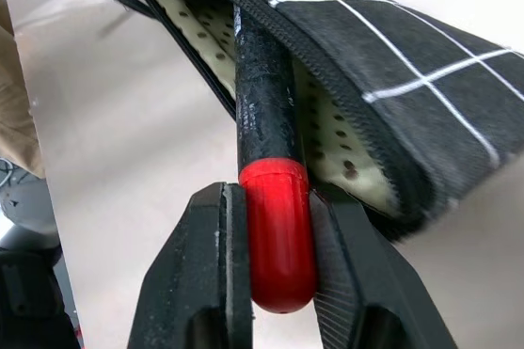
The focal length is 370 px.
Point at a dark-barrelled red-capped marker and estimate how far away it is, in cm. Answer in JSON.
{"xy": [273, 173], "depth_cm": 8.9}
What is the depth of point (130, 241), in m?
0.194
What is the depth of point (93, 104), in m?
0.257
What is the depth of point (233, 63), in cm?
14.1
